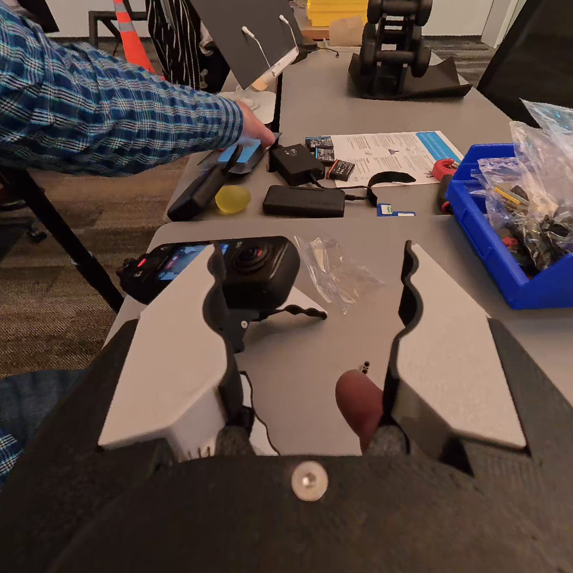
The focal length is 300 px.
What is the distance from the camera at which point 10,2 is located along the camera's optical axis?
0.335 meters

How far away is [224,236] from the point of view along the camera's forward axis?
1.439ft

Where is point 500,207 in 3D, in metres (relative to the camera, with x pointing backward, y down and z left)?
(-0.354, -0.100, -0.272)

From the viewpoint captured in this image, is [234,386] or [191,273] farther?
[191,273]

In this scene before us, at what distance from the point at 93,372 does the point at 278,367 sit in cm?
24.2

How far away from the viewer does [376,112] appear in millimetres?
740

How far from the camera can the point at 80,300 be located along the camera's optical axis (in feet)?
4.260

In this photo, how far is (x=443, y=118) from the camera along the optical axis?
706 millimetres

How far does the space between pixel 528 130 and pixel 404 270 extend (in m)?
0.361

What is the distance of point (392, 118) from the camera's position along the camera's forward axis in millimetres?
717

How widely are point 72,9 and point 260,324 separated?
5.310 m

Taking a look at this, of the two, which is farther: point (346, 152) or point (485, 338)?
point (346, 152)

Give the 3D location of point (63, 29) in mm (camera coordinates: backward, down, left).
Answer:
(-3817, -3144, 2693)

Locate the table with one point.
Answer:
(538, 359)

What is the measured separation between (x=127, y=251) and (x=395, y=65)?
1314mm

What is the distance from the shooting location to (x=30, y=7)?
1.127 ft

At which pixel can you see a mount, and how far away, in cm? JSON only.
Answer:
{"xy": [238, 326], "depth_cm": 23.6}

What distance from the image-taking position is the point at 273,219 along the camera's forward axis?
0.487 meters

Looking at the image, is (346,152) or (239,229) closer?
(239,229)
